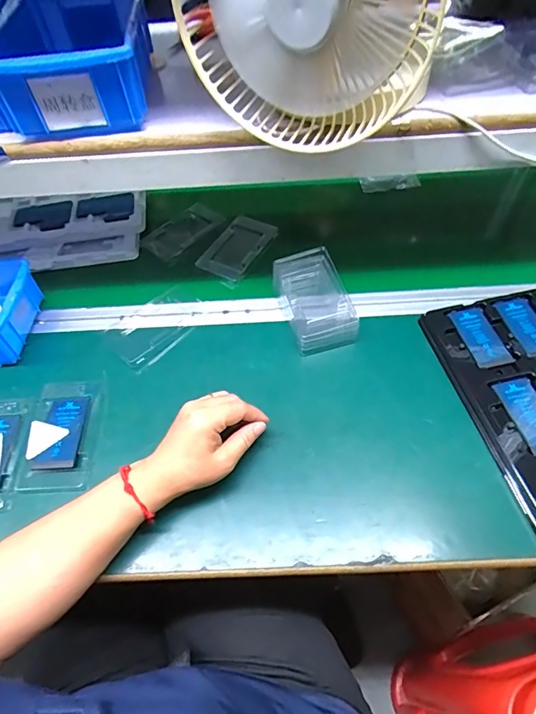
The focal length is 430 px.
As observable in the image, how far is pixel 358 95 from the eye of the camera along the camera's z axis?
36.7 centimetres

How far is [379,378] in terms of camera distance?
0.499 m

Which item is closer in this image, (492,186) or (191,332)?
(191,332)

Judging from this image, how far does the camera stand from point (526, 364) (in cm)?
49.2

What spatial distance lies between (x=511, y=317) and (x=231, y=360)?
0.348m

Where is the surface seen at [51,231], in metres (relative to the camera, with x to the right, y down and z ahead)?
(-0.335, -0.194, 0.666)

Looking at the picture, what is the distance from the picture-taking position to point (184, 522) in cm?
42.5

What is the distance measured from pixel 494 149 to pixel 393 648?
999 mm

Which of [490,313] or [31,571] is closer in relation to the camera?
[31,571]

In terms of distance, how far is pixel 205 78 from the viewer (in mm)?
354

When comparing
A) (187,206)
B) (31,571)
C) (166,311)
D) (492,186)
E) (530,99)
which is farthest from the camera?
(492,186)

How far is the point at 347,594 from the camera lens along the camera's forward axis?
98.7 centimetres

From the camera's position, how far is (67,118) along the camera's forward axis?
1.273 ft

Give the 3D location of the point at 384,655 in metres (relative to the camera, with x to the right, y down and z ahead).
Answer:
(0.255, 0.655, 0.946)

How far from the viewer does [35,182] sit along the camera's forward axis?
438mm

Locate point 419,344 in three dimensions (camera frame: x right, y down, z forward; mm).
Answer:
(181, -15, 516)

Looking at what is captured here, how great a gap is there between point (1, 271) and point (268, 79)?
44.2 centimetres

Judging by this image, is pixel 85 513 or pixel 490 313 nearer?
pixel 85 513

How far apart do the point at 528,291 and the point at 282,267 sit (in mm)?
315

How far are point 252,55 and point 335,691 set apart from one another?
0.597m

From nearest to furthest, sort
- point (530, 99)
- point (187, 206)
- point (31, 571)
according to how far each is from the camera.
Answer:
point (31, 571), point (530, 99), point (187, 206)

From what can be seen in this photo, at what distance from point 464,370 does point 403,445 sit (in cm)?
11.7

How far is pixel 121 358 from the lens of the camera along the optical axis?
1.767ft
